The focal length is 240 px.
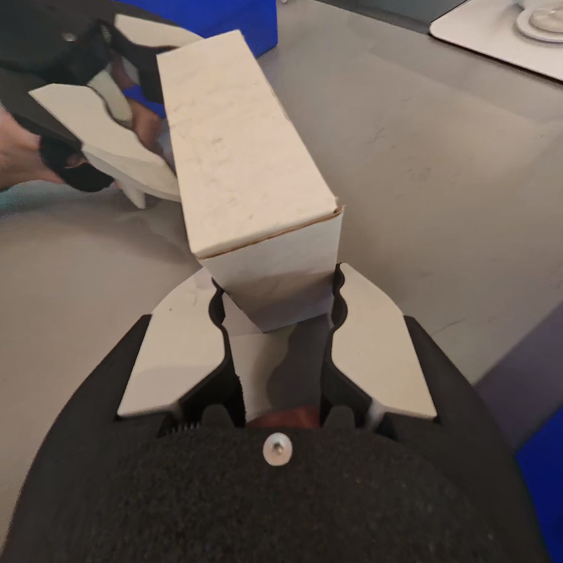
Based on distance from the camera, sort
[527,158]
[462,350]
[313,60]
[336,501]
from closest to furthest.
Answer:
[336,501]
[462,350]
[527,158]
[313,60]

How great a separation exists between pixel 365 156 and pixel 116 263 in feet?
0.834

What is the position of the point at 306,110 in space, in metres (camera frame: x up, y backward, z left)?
(0.195, -0.276, -0.029)

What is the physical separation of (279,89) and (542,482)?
405 mm

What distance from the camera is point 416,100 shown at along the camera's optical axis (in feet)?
0.834

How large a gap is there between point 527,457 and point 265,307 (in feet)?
0.509

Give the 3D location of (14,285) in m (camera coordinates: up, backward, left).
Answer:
(-0.005, -0.227, 0.253)

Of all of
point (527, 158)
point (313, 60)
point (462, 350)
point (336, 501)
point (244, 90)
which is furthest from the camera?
point (313, 60)

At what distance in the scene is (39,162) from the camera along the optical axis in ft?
0.635

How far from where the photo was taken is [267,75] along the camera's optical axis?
319 mm

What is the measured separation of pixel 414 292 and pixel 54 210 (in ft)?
1.210

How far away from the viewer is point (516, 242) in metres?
0.173

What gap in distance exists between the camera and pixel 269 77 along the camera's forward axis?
12.44 inches

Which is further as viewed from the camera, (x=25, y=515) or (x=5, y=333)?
(x=5, y=333)

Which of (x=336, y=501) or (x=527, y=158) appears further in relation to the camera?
(x=527, y=158)

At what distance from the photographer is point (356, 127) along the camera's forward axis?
0.251 metres

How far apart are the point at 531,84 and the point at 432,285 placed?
25.1 cm

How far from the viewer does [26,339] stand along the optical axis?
0.656 feet

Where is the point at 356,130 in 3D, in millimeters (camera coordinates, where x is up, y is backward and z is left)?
(156, -249, -77)

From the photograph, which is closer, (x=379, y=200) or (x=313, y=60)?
(x=379, y=200)

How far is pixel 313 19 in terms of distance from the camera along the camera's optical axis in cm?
36.5

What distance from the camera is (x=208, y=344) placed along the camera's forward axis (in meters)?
0.077

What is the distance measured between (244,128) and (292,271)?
65 millimetres
